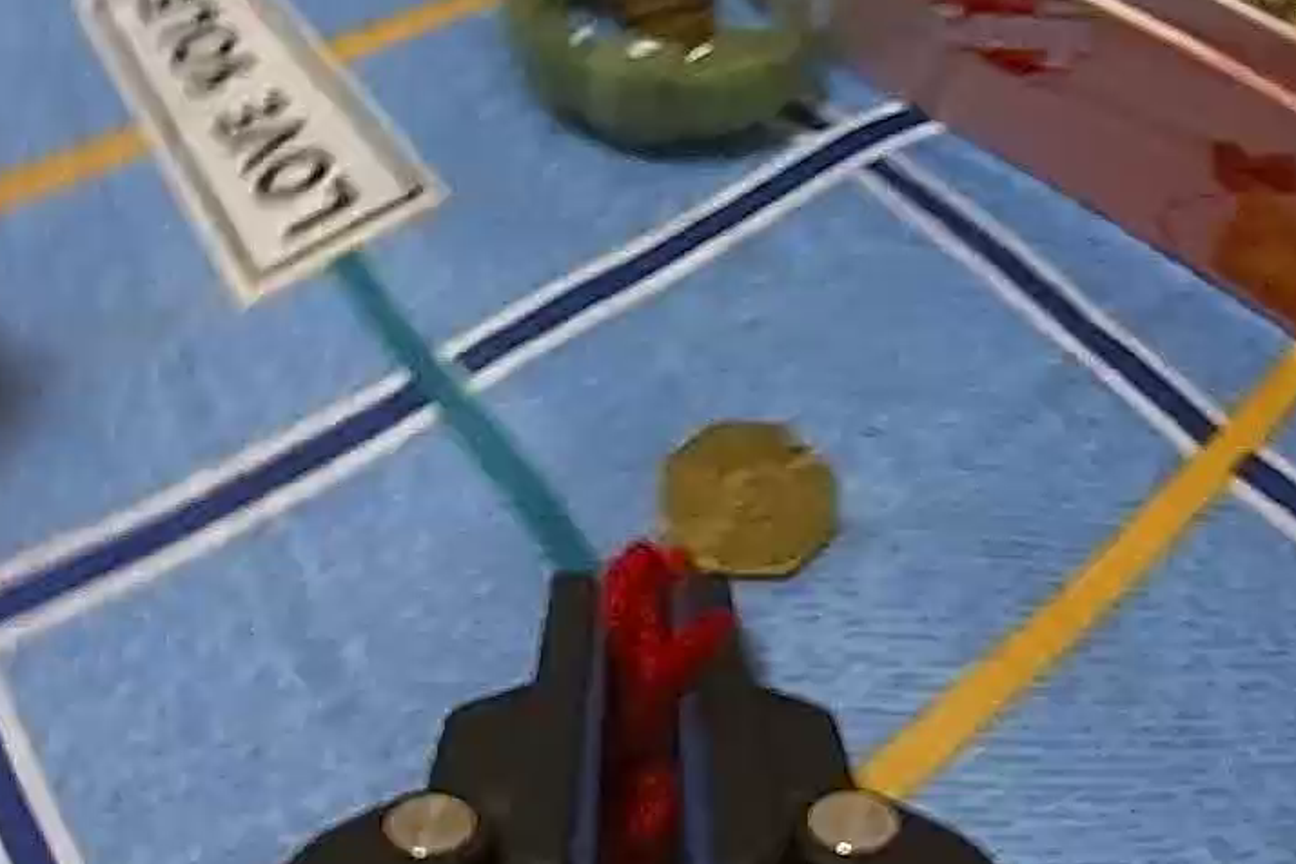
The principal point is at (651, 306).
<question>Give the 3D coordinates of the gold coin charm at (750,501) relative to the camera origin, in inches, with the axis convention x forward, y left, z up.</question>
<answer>(5.3, -0.6, -0.8)</answer>
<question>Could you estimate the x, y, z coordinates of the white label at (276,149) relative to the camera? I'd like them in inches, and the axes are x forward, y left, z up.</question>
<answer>(7.1, 2.3, 1.2)</answer>
